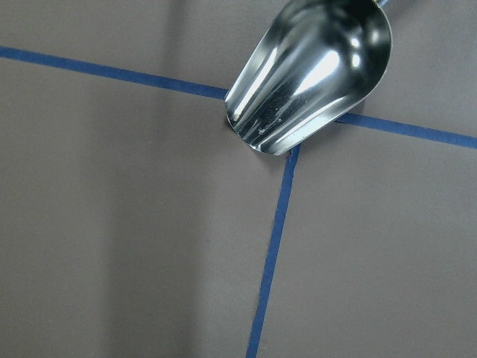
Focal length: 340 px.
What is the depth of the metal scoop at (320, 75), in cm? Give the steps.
Physical size ~ 9.6 cm
Edge pixels: (263, 36), (358, 101)
Size in pixels = sqrt((358 - 263)**2 + (101 - 36)**2) = 115 px
Depth = focal length * physical size / size in pixels = 340 * 9.6 / 115 = 28.4 cm
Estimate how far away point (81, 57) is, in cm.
32.0
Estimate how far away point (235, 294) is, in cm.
33.8
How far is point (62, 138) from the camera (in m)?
0.327
